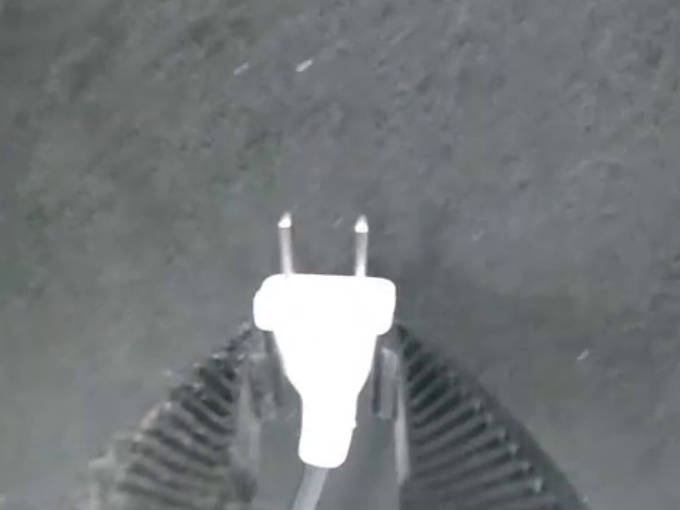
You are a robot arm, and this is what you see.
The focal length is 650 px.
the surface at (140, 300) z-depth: 14.1cm
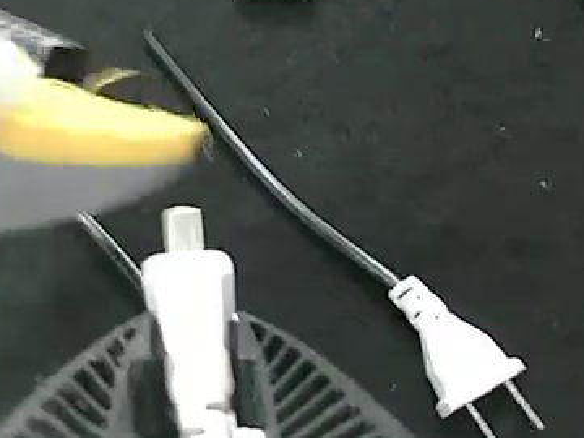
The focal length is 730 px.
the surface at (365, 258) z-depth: 22.2cm
